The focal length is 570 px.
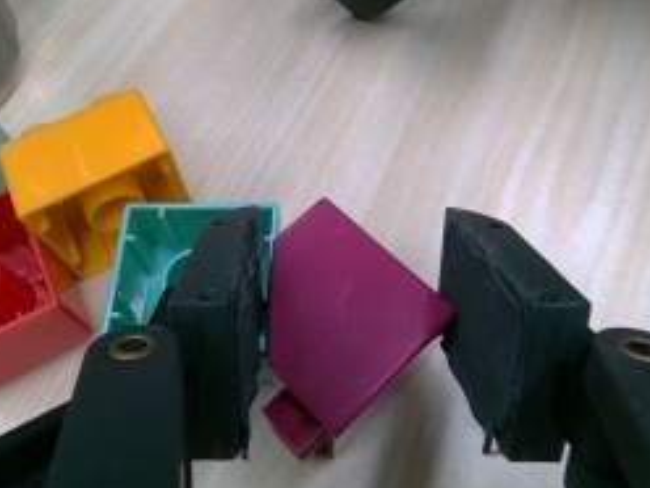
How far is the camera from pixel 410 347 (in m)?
0.089

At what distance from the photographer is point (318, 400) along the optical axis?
0.084 m

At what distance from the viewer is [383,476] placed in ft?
0.376

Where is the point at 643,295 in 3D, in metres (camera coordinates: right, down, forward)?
(0.072, 0.011, 0.131)

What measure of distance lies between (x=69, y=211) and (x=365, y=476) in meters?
0.084

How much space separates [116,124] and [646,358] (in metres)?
0.101

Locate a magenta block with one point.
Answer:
[344,313]

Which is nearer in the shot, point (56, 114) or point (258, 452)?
point (258, 452)

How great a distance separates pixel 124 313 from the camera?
4.12 inches

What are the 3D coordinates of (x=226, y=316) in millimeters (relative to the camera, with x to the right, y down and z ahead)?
(-12, 9, 68)

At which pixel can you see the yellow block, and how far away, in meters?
(93, 177), 0.110 meters

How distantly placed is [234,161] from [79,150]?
4.4cm

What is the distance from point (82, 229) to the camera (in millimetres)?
128

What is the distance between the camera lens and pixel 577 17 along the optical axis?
16.9 cm

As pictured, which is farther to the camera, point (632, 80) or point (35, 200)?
point (632, 80)

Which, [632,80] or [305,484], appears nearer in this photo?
[305,484]

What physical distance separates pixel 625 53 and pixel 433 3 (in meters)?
0.056

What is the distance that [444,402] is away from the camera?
0.397 feet

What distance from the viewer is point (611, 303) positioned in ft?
0.426
